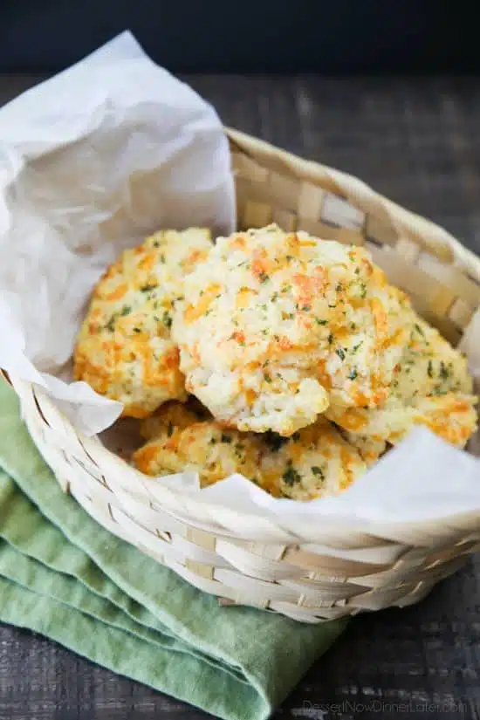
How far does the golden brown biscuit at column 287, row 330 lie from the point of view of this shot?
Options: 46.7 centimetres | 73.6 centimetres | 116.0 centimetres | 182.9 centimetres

46.7 centimetres

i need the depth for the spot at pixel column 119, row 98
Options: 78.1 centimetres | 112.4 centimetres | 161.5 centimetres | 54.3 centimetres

54.3 centimetres

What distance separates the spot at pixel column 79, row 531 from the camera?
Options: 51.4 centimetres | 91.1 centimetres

51.4 centimetres

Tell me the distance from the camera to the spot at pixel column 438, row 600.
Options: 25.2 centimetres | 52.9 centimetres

52.9 centimetres

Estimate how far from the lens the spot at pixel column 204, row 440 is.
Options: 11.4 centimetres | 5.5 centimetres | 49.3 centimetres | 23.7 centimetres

49.3 centimetres

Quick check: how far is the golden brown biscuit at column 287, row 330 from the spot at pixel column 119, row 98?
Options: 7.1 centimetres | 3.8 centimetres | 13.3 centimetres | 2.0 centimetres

13.3 centimetres

